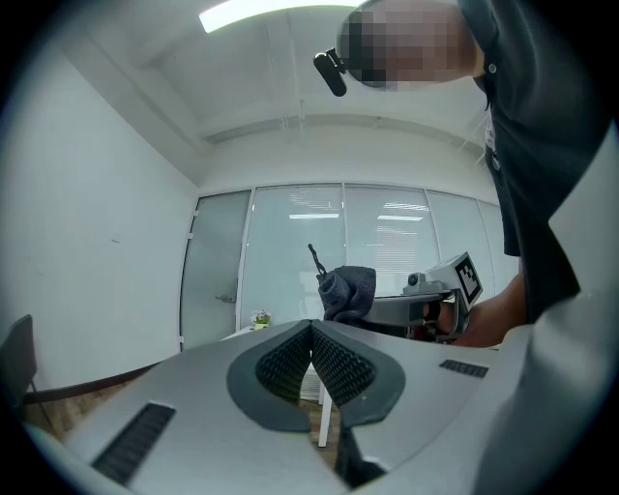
Give an estimate of the distance between the spot at x=396, y=227 and the spot at x=381, y=252. (Unit: m) Just the number.
0.32
Which is at a greater distance from the camera, the spot at x=381, y=252 or the spot at x=247, y=218?
spot at x=247, y=218
Check whether the distance from the camera to the spot at x=396, y=227 is below 0.58 m. Reply YES or NO.
NO.
What depth would a depth sensor at the camera report for the spot at x=199, y=307? (Unit: m) Just the number.
1.41
What's the range from the camera to the spot at x=327, y=259? (Unit: m) Just the number.
1.38
Need depth of the spot at x=433, y=210 from the camera. (Unit: m) Just the number.
1.34
distance camera the spot at x=205, y=258
(Unit: m) Just the number.
1.53
Next, the distance between the spot at x=199, y=307 and the spot at x=327, y=259. (Unit: m) Just the number.
1.57
